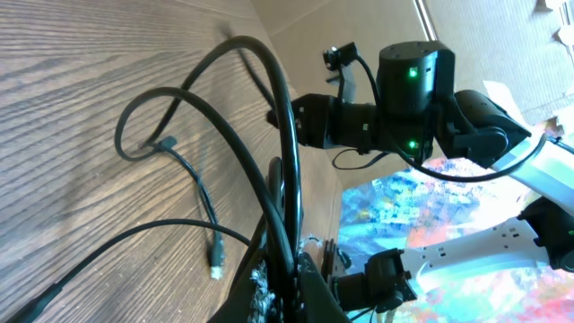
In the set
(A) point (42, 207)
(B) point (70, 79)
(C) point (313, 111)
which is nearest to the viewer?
(A) point (42, 207)

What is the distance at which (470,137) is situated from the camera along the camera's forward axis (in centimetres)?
30.1

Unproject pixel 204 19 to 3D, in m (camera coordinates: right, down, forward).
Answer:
(-0.161, -0.273, 0.555)

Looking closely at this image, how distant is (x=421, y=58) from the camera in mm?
279

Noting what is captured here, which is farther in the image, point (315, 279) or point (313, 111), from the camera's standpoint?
point (313, 111)

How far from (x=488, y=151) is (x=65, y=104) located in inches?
16.15

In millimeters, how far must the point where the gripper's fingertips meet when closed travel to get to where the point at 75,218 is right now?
207

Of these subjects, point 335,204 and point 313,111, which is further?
point 335,204

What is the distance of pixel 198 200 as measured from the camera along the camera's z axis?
1.171ft

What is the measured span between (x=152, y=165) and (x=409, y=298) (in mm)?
443

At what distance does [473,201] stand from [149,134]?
3.552 ft

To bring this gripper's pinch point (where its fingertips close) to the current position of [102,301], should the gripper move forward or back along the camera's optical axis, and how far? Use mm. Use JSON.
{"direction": "forward", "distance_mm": 123}

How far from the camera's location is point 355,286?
51.2 cm

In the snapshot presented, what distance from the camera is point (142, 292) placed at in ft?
0.815

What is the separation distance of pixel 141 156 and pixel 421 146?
30.2cm

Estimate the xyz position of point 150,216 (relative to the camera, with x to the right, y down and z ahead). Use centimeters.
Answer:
(-13.5, 5.4, 28.5)

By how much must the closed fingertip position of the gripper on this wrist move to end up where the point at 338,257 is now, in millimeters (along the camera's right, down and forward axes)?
(116, 183, 568)

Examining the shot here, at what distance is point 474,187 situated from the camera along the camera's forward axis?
1008mm

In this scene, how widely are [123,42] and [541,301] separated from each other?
150.9cm

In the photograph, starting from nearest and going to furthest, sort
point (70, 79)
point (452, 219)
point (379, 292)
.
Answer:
point (70, 79)
point (379, 292)
point (452, 219)

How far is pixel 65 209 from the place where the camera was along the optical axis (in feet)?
0.716

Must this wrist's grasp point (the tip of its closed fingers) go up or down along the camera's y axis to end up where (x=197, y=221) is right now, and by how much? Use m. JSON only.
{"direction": "down", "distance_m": 0.035}

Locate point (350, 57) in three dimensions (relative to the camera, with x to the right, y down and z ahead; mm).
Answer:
(78, -130, 363)

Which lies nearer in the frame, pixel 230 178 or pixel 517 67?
pixel 230 178

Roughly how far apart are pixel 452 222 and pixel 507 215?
17.7cm

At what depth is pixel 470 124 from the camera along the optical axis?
11.97 inches

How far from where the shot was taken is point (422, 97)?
0.984 ft
